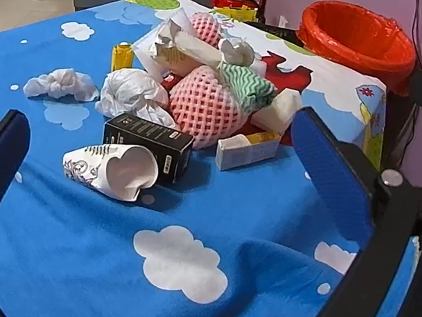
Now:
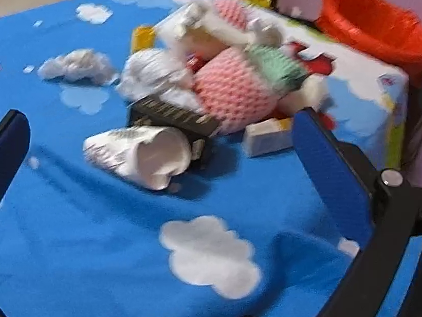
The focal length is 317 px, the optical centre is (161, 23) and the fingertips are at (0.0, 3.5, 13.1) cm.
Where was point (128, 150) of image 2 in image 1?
[101, 166]
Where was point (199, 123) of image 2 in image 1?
[172, 138]
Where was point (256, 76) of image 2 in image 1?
[225, 93]
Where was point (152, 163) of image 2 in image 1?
[124, 177]
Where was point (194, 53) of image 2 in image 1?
[169, 71]
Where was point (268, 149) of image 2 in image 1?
[239, 163]
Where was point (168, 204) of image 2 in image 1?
[140, 214]
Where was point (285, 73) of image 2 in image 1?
[252, 91]
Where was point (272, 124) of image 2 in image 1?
[242, 139]
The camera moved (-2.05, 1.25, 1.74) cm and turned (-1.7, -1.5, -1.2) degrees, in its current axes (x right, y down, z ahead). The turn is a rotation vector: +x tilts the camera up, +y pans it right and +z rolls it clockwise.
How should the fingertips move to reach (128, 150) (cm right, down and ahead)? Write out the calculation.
Match in image 1: (101, 166)
Lens distortion: too large to triangulate
Depth by eye ≈ 22.5 cm
Right of the camera ≈ -2.5 cm
Down from the camera ≈ 9.7 cm
Offset = (right, down, depth) - fingertips = (-2.5, 9.7, 22.5) - (0.0, 3.5, 13.1) = (-2.5, 6.2, 9.4) cm
Between the fingers? no
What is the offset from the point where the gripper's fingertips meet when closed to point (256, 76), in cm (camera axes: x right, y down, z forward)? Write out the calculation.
Match in image 1: (225, 93)
Lens distortion: too large to triangulate
Depth by eye ≈ 30.8 cm
Right of the camera ≈ 9.6 cm
Down from the camera ≈ 5.4 cm
Offset = (right, down, depth) - fingertips = (9.6, 5.4, 30.8) - (0.0, 3.5, 13.1) = (9.6, 1.9, 17.7) cm
Between the fingers? no
